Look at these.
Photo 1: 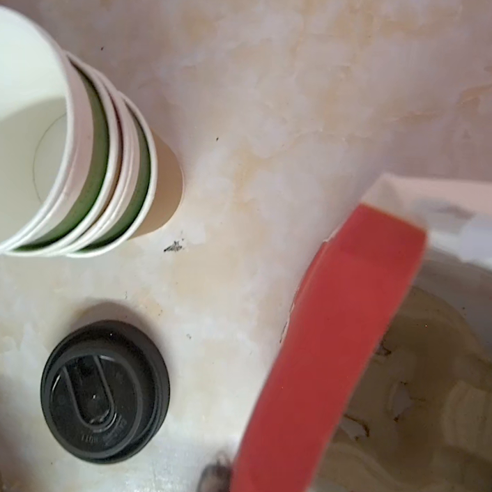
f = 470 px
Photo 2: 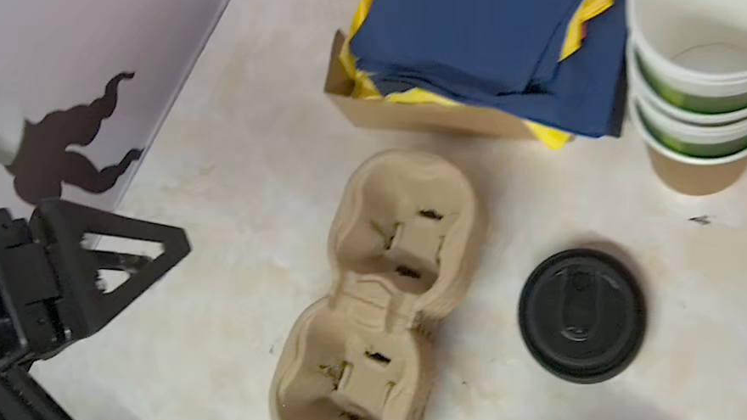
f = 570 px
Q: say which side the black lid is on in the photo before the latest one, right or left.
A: left
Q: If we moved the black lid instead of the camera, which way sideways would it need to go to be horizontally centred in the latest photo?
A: left
